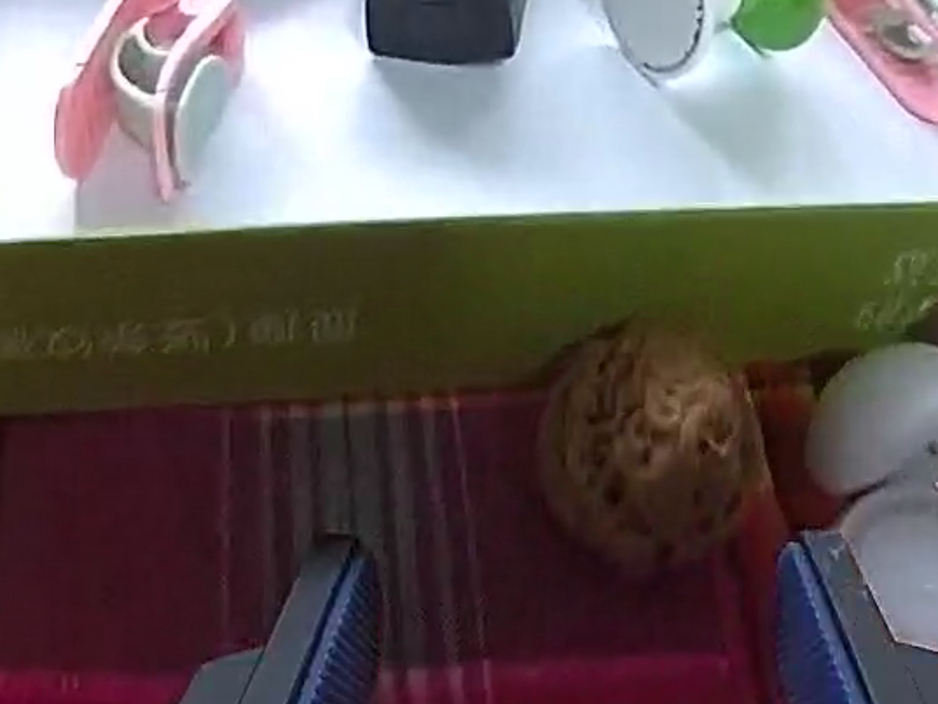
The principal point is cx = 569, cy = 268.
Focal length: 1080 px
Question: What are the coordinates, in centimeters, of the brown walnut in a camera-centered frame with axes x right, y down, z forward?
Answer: (0.9, 1.8, 12.0)

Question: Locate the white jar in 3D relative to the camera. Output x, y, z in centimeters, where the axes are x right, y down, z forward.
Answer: (4.3, 3.6, 12.5)

